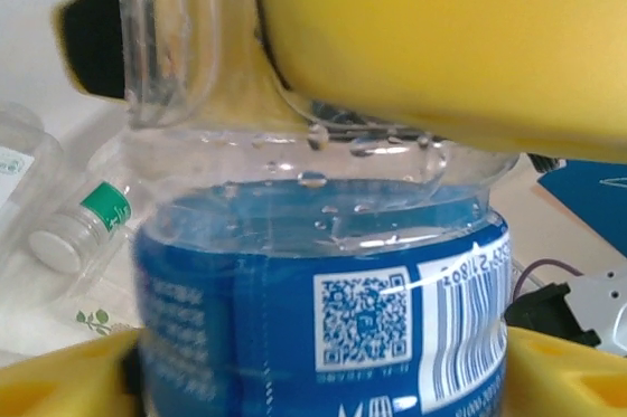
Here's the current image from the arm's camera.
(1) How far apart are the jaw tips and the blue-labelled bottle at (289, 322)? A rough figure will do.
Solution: around 4 cm
